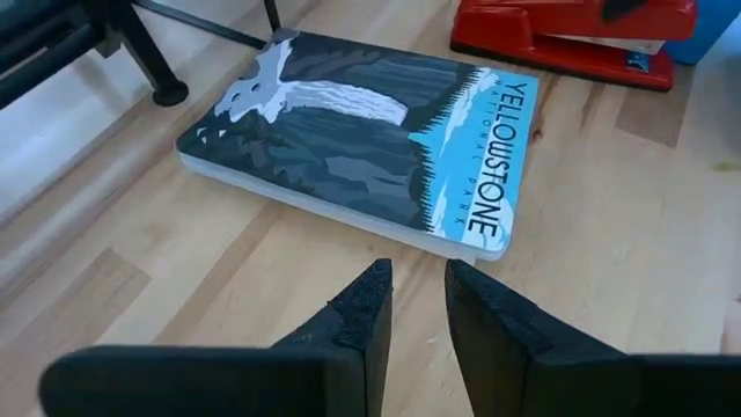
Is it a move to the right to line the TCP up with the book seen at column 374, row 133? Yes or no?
No

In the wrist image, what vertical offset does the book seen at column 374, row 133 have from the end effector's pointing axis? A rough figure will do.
Shift 2 cm up to line up.

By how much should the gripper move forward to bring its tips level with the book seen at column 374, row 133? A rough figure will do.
16 cm from the fingertips.

